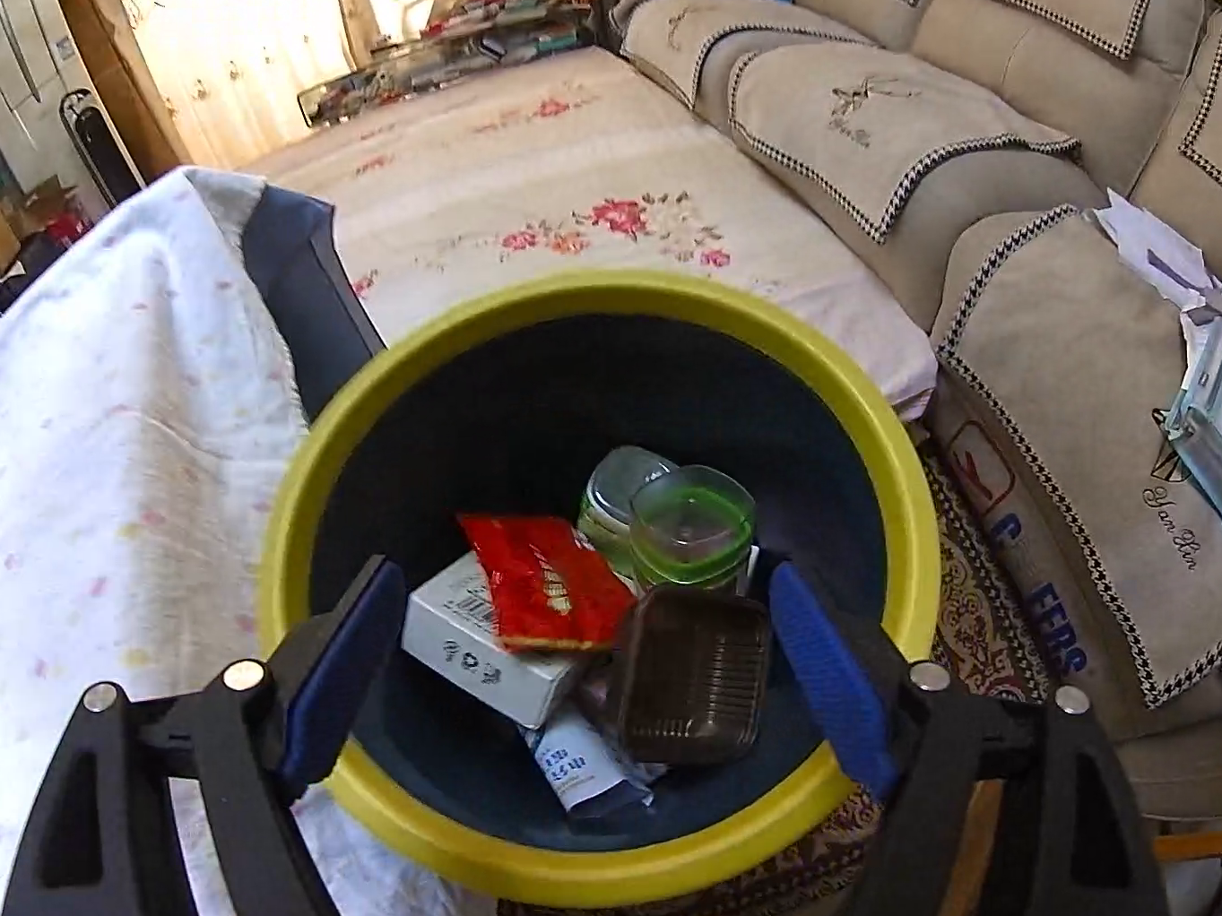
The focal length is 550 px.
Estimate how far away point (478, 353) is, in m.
0.24
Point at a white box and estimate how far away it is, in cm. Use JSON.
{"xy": [474, 644], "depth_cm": 20.4}
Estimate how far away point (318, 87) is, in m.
1.91
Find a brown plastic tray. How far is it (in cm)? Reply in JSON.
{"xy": [694, 676], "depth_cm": 19.8}
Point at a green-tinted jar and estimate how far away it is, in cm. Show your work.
Position in the image: (687, 528)
Edges: (628, 522), (754, 528)
Apparent span = sqrt((754 - 628)**2 + (528 - 522)**2) = 126 px
Physical span ~ 5.4 cm
Depth = focal length * physical span / apparent span = 550 * 5.4 / 126 = 23.6 cm
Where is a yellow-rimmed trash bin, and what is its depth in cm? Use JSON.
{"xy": [341, 416], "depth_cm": 20.6}
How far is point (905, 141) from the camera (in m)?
0.67
